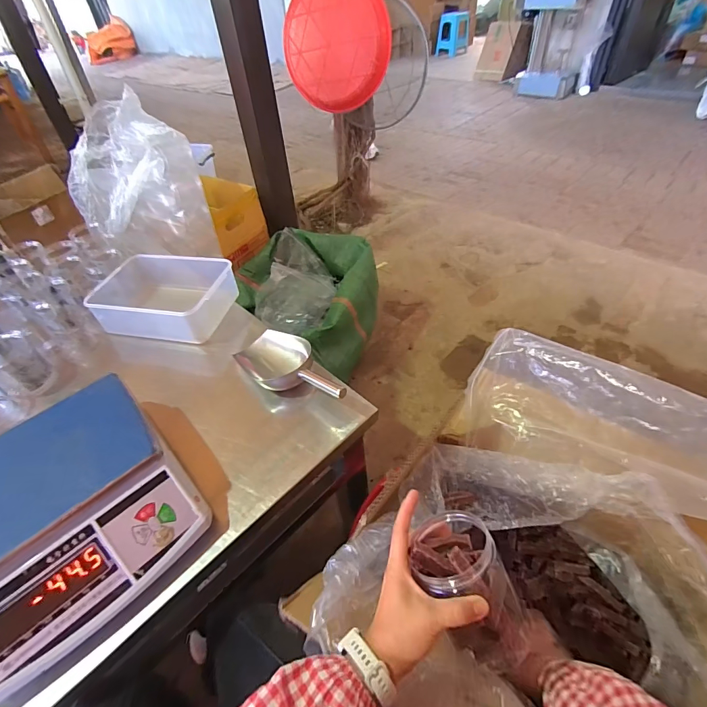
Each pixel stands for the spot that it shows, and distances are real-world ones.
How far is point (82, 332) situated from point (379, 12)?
5.495 ft

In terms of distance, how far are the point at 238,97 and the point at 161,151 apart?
1.328 feet

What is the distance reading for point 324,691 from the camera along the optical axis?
0.32m

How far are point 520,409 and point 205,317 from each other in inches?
24.32

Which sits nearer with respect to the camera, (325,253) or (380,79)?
(325,253)

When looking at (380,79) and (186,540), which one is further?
(380,79)

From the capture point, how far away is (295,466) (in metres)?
0.60

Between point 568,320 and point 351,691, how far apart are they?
1.51 meters

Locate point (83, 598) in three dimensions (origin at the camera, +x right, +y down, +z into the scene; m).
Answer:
(-0.303, 0.273, 0.430)

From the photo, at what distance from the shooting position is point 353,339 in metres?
1.25

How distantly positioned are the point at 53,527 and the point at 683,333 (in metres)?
1.95

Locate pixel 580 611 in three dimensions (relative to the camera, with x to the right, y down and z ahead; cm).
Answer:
(33.7, 38.2, 61.2)

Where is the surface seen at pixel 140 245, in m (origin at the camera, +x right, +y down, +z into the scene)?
(-0.699, -0.358, 1.214)

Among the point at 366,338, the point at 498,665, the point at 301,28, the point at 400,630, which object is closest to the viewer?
the point at 400,630

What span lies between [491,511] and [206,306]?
23.80 inches

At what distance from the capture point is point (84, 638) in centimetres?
42.7

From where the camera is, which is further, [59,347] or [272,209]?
[272,209]

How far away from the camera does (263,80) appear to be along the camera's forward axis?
1161 millimetres

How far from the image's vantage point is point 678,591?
0.51 metres

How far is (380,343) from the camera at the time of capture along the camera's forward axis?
4.983ft

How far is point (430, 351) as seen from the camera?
151.8 cm

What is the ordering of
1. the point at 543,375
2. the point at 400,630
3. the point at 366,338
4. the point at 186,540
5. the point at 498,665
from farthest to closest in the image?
the point at 366,338
the point at 543,375
the point at 186,540
the point at 498,665
the point at 400,630

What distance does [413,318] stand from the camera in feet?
5.20
